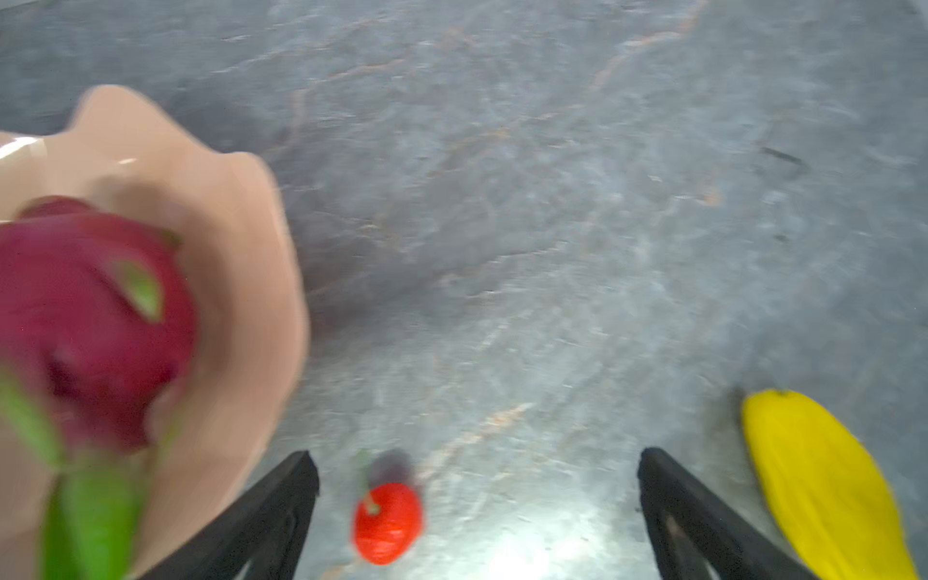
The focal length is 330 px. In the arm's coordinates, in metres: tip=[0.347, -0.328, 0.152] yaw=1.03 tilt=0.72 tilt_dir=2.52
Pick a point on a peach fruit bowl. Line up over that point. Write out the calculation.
Peach fruit bowl: pixel (235, 240)
Spot straight below the gripper: (449, 415)
Gap right in the picture ~ -0.132 m
Gap up in the picture ~ 0.100 m
Picture right, in the arm's axes = (cos(yaw), sin(yaw)) = (cos(1.03), sin(1.03)) = (0.515, 0.857)
Picture up, in the arm's axes = (-sin(yaw), cos(yaw)) = (-0.857, 0.515)
Move = gap right * picture right + gap up * picture up = -0.132 * (0.515, 0.857) + 0.100 * (-0.857, 0.515) = (-0.154, -0.062) m
Target = tip + move = (0.347, -0.328) + (-0.154, -0.062) = (0.193, -0.390) m
Length of the move = sqrt((-0.154)**2 + (-0.062)**2) = 0.166 m
Lined up to begin with (within 0.02 m)? 0.166 >= 0.02, so no
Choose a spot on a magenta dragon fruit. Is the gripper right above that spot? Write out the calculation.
Magenta dragon fruit: pixel (85, 310)
Spot straight below the gripper: (449, 415)
Gap right in the picture ~ -0.171 m
Gap up in the picture ~ 0.054 m
Picture right, in the arm's axes = (cos(yaw), sin(yaw)) = (cos(1.03), sin(1.03)) = (0.515, 0.857)
Picture up, in the arm's axes = (-sin(yaw), cos(yaw)) = (-0.857, 0.515)
Move = gap right * picture right + gap up * picture up = -0.171 * (0.515, 0.857) + 0.054 * (-0.857, 0.515) = (-0.134, -0.119) m
Target = tip + move = (0.347, -0.328) + (-0.134, -0.119) = (0.213, -0.447) m
Length of the move = sqrt((-0.134)**2 + (-0.119)**2) = 0.179 m
Lined up (within 0.02 m)? 0.179 >= 0.02, so no
